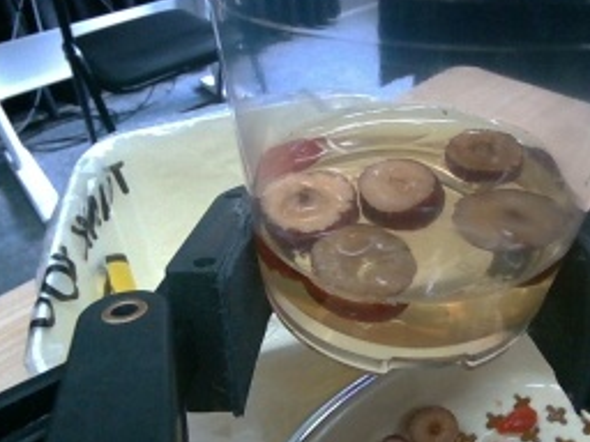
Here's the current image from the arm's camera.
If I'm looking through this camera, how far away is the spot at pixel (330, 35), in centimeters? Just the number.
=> 5.9
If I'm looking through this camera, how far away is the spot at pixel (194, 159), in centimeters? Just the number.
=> 27.8
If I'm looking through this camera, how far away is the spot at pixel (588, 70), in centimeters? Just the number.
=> 5.6
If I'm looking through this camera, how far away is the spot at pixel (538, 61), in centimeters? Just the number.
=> 5.5
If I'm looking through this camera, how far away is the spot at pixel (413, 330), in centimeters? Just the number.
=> 7.7
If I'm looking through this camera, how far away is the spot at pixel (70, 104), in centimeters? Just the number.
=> 200.0
